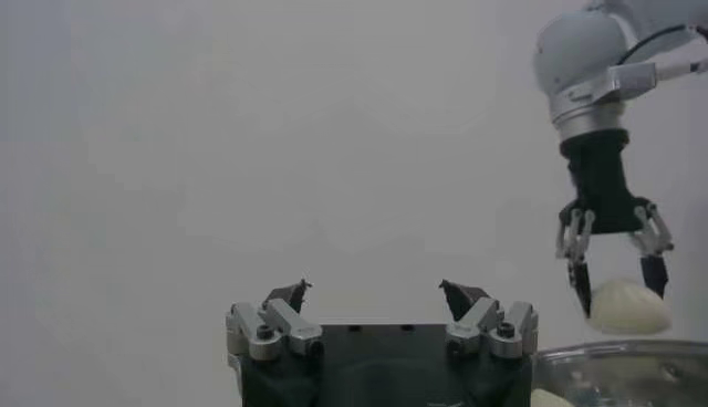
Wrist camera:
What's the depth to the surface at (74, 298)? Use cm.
63.7cm
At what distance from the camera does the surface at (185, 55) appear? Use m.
0.683m
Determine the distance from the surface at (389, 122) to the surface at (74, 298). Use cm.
66.1cm
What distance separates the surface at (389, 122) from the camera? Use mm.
728mm
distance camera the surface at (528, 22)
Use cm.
76.0cm
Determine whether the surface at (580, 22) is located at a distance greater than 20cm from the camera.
yes
